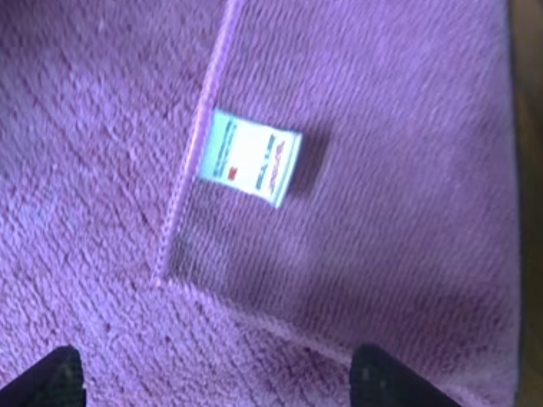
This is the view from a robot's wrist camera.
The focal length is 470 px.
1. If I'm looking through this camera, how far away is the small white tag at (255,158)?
The picture puts the small white tag at (255,158) at a depth of 0.150 m.
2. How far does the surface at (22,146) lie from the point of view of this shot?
From the viewpoint of this photo, the surface at (22,146) is 0.145 m away.
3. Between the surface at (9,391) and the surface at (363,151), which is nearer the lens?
Weighing the surface at (363,151) against the surface at (9,391) for camera distance, the nearer is the surface at (9,391).
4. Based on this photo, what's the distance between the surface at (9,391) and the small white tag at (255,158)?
The estimated distance from the small white tag at (255,158) to the surface at (9,391) is 0.100 m.
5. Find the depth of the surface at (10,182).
Seen from the camera, the surface at (10,182) lies at a depth of 0.144 m.
